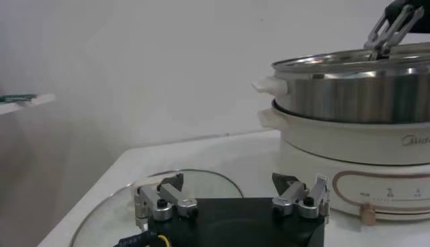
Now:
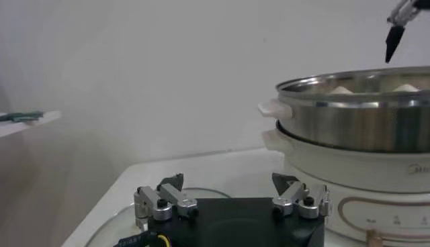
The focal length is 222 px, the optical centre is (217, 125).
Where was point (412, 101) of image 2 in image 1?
[410, 69]
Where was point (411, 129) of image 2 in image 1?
[408, 98]
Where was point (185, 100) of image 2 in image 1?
[181, 83]
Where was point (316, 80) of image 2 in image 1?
[314, 60]
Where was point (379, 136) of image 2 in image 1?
[376, 107]
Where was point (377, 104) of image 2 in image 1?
[374, 73]
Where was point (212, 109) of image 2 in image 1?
[209, 92]
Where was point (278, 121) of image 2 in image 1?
[274, 100]
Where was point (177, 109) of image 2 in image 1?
[173, 92]
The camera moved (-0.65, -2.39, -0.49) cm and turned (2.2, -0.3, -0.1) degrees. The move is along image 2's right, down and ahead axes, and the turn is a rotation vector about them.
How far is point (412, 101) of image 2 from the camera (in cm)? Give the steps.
Same point in image 1: (410, 69)
Lens distortion: small
Corrected for the turn = (410, 69) rotated by (-2.2, 0.3, 0.1) degrees = (410, 78)
Parallax in y = 78 - 101 = -23 px
Pixels from centre = 78 - 125 = -47 px
Depth = (focal length · move down - pixels from centre · move ahead) / parallax = (222 · (-2.39) - (-47) · (-0.49)) / (-23) = (-530.58 - 23.03) / (-23) = -553.61 / (-23) = 24.1 cm
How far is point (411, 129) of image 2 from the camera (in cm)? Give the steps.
Same point in image 1: (408, 98)
Lens distortion: small
Corrected for the turn = (408, 98) rotated by (-2.2, 0.3, 0.1) degrees = (409, 107)
Parallax in y = 107 - 129 = -22 px
Pixels from centre = 107 - 125 = -18 px
Depth = (focal length · move down - pixels from centre · move ahead) / parallax = (222 · (-2.39) - (-18) · (-0.49)) / (-22) = (-530.58 - 8.82) / (-22) = -539.4 / (-22) = 24.5 cm
